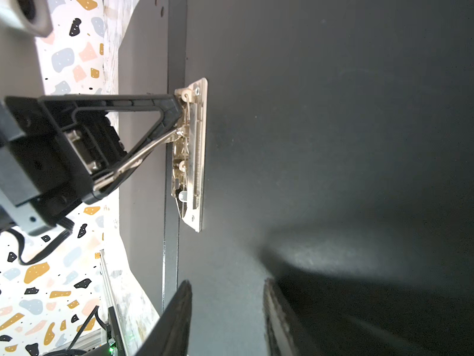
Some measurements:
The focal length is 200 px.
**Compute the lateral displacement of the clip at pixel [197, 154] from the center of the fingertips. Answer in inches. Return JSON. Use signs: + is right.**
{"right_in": -0.8}

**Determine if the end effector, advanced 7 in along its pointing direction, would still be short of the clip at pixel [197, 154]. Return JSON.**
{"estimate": false}

